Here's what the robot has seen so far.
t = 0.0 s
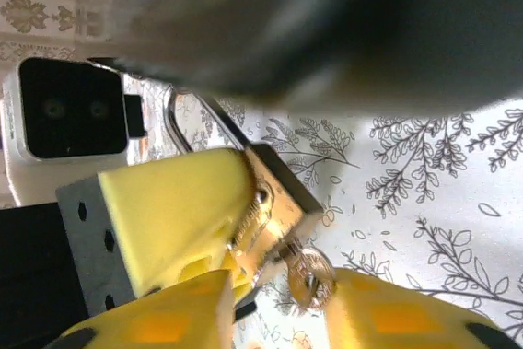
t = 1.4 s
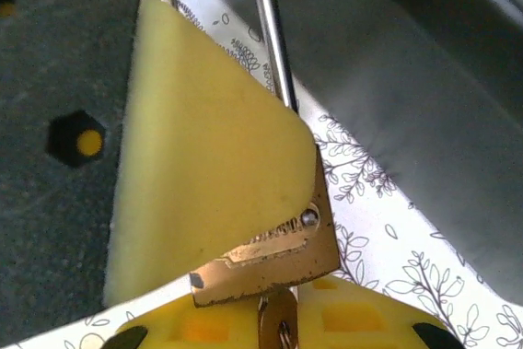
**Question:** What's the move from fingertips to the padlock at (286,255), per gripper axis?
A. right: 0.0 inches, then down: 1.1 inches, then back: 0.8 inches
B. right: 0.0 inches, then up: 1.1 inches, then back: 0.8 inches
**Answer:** B

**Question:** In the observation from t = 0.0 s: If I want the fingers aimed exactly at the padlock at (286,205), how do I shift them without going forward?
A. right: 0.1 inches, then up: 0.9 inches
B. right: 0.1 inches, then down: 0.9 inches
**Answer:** A

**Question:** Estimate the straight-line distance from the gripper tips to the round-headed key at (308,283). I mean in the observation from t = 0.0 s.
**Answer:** 0.3 inches

